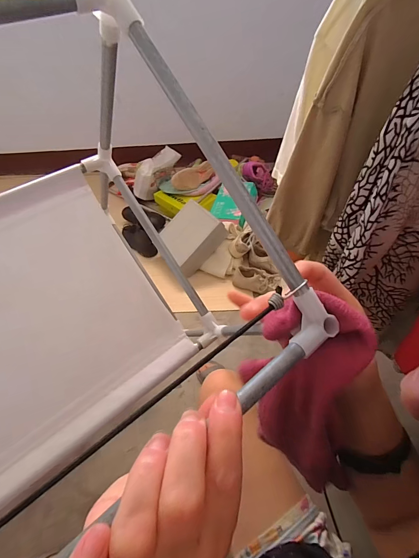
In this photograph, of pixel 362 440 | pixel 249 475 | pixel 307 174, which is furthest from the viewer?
pixel 249 475

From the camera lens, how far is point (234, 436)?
153 millimetres

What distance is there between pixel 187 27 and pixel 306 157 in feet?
5.85

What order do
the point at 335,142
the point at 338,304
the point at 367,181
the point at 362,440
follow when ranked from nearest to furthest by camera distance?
1. the point at 338,304
2. the point at 362,440
3. the point at 367,181
4. the point at 335,142

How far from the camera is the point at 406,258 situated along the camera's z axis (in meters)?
0.41

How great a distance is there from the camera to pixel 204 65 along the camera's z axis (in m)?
1.79

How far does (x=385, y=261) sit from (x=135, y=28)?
1.315ft

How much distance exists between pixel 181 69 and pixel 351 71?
179.6cm

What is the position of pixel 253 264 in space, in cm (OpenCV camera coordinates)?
(21.2, -6.8, 141.7)

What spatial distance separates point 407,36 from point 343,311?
0.35 metres

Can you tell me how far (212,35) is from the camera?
171.0 centimetres

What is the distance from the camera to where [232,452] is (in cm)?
15.0

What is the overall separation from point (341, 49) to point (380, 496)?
1.707 ft

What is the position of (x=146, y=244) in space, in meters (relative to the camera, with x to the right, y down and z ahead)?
(-0.320, -0.174, 1.510)

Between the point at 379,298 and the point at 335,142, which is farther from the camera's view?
the point at 379,298

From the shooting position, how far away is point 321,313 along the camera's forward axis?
201 millimetres

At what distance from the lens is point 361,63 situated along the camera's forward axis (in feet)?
1.14

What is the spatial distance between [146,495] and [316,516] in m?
0.52

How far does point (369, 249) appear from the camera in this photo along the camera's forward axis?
39.6cm

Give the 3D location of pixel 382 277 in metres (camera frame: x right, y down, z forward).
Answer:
(0.260, -0.002, 0.443)

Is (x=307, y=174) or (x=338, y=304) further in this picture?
(x=307, y=174)

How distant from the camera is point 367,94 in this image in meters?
0.37

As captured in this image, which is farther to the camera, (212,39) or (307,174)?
(212,39)
